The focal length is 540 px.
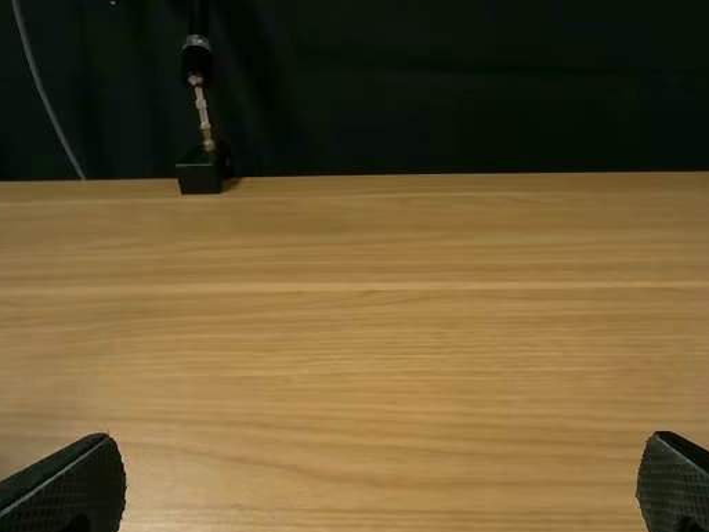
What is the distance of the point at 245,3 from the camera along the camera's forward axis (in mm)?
640

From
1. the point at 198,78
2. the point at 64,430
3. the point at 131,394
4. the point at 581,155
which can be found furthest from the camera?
the point at 581,155

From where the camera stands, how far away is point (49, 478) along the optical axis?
7.8 cm

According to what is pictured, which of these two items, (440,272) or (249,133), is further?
(249,133)

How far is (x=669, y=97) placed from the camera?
2.053ft

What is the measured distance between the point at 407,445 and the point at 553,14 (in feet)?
1.749

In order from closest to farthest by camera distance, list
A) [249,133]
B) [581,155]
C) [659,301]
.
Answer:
[659,301], [581,155], [249,133]

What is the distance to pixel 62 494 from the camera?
81mm

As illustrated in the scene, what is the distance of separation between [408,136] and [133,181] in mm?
341

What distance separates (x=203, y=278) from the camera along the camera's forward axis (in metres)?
0.445

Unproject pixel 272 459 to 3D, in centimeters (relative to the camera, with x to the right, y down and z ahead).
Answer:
(-4.3, 10.2, 28.4)

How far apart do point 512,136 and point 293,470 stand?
0.534m

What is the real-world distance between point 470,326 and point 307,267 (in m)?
0.150

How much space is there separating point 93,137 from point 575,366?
681 millimetres

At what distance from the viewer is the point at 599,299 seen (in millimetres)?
387

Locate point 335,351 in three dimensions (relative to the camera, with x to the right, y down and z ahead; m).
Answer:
(-0.012, 0.057, 0.356)

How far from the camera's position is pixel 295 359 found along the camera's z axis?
352 mm

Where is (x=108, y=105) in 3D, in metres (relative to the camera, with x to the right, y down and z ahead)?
(-0.321, -0.210, 0.711)

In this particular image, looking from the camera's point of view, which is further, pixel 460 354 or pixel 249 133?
pixel 249 133

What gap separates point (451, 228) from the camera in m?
0.495

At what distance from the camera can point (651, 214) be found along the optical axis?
49.6 cm

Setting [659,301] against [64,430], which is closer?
[64,430]

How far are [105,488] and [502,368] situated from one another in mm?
277
